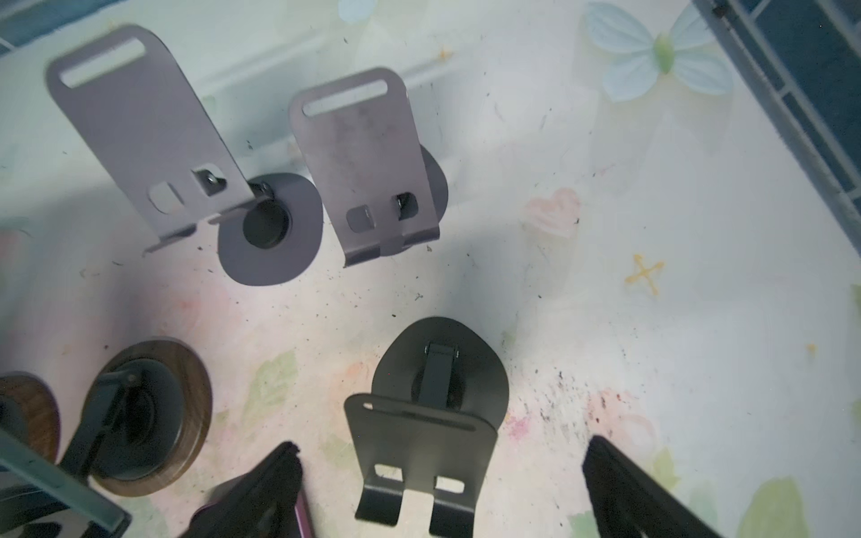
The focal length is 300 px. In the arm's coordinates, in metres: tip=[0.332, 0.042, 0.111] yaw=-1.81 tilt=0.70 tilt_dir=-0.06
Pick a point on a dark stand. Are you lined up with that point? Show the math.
Dark stand: pixel (424, 447)
Going straight down, the gripper lands at: (442, 438)
Gap right in the image ≈ -0.009 m
Gap up in the image ≈ -0.006 m
Image right, in the arm's axes = (cos(yaw), sin(yaw)) = (cos(-1.81), sin(-1.81)) = (-0.237, -0.972)
Image up, in the arm's axes = (-sin(yaw), cos(yaw)) = (0.972, -0.237)
Move = gap right × image right + gap up × image up = -0.009 × (-0.237, -0.972) + (-0.006) × (0.972, -0.237) = (-0.004, 0.010) m
Goal = tip + move = (0.332, 0.042) + (-0.004, 0.010) = (0.328, 0.052) m
Length of the move = √((-0.004)² + 0.010²) = 0.011 m
Lined up (within 0.02 m)? 0.011 < 0.02, so yes
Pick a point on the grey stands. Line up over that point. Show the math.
Grey stands: pixel (139, 135)
Going straight down, the gripper lands at: (442, 438)
Gap right in the image ≈ -0.146 m
Gap up in the image ≈ 0.126 m
Image right, in the arm's axes = (cos(yaw), sin(yaw)) = (cos(-1.81), sin(-1.81)) = (-0.237, -0.972)
Image up, in the arm's axes = (-sin(yaw), cos(yaw)) = (0.972, -0.237)
Move = gap right × image right + gap up × image up = -0.146 × (-0.237, -0.972) + 0.126 × (0.972, -0.237) = (0.157, 0.112) m
Goal = tip + move = (0.332, 0.042) + (0.157, 0.112) = (0.489, 0.154) m
Length of the move = √(0.157² + 0.112²) = 0.193 m
Lined up already (within 0.02 m)? 0.193 ≥ 0.02, so no
